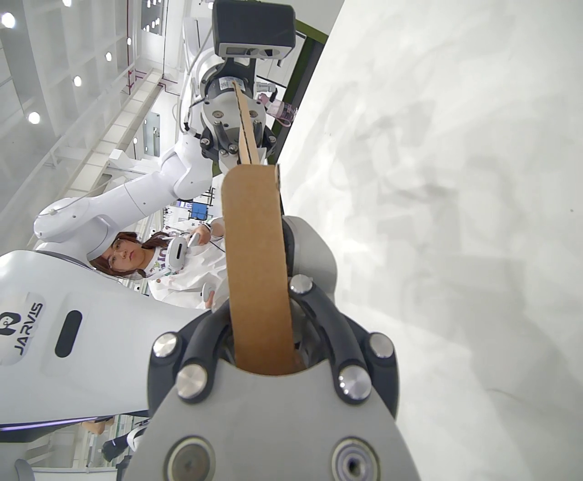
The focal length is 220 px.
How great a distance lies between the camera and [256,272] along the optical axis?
0.085m

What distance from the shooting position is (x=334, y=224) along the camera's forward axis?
39.1 cm

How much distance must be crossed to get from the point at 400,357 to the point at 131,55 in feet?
25.588

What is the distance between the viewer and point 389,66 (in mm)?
294

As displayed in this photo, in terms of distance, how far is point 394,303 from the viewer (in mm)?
252

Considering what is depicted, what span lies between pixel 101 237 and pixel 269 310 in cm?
58.8

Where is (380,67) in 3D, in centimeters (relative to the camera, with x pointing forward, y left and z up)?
(31.1, -13.7, 23.8)

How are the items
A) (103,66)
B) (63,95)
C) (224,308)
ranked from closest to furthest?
(224,308), (63,95), (103,66)

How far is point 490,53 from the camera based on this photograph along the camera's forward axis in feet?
0.574

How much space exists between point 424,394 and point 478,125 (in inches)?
10.36

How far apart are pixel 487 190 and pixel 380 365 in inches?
7.62

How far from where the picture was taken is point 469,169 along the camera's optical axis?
0.190 m

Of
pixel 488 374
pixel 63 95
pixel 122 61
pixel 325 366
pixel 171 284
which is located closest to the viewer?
pixel 325 366

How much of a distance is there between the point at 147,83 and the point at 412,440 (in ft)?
24.495

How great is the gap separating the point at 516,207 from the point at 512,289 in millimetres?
64

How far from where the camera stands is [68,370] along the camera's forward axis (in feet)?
0.928

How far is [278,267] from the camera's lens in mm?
87

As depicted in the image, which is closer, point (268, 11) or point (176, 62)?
point (268, 11)

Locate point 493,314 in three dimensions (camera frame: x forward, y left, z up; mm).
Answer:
(161, -165, -70)

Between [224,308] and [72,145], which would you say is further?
[72,145]

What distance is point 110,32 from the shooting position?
4.489 metres

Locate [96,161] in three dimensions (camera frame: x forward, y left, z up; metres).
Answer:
(4.606, 4.273, 1.472)
